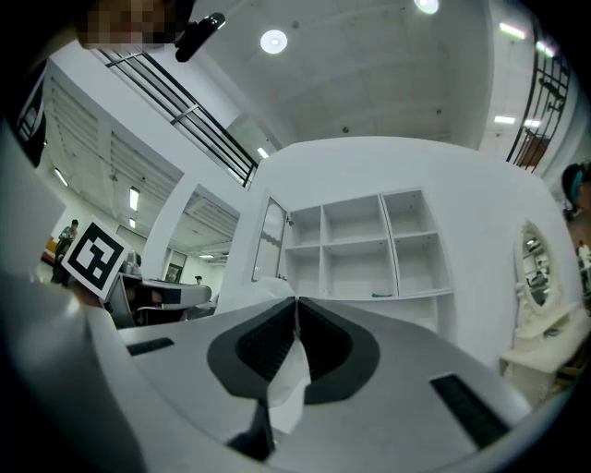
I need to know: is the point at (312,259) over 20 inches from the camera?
Yes
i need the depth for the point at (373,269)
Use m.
0.875 meters
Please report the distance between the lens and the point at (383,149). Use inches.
50.2 inches
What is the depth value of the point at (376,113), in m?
2.992 meters
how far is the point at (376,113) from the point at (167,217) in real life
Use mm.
5303 millimeters
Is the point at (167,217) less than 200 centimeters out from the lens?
Yes
